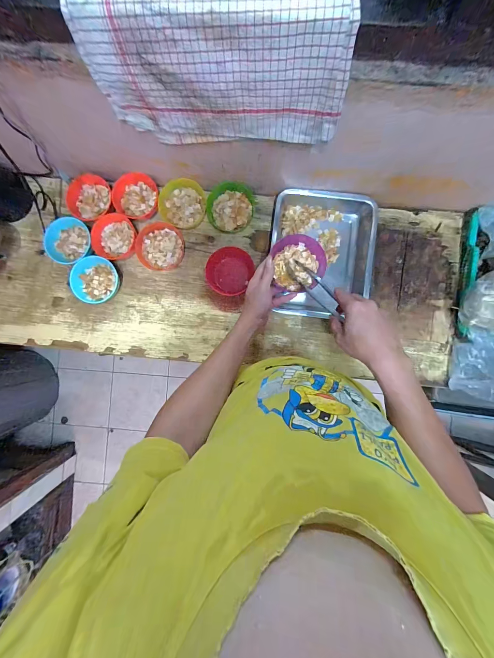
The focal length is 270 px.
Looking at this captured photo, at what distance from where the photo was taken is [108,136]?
616mm

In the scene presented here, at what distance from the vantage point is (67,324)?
2.306 feet

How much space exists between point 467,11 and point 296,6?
0.21m

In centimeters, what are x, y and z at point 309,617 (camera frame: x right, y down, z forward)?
(3.3, 15.1, 14.3)

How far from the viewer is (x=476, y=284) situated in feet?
1.95

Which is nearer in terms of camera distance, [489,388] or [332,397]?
[332,397]

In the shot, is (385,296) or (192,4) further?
(385,296)

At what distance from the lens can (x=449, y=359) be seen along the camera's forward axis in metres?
0.67

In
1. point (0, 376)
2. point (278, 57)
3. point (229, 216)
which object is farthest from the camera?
point (0, 376)

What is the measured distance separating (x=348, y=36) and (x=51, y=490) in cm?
185.0

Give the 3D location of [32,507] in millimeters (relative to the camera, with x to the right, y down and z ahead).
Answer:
(-985, 823, 1248)

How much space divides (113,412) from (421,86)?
5.409 ft

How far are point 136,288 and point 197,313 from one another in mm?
173

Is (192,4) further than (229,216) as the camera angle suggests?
No

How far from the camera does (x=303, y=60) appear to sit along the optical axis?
1.172 feet

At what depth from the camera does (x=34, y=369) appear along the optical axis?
50.82 inches

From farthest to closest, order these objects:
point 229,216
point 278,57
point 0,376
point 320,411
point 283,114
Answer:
point 0,376 → point 229,216 → point 283,114 → point 278,57 → point 320,411

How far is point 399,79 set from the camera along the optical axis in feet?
1.22

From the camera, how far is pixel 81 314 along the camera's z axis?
707 mm

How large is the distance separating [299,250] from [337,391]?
310 millimetres

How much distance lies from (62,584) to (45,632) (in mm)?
25

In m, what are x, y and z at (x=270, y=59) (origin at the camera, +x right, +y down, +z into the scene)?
(0.031, -0.356, 0.359)

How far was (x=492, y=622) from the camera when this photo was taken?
15.6cm
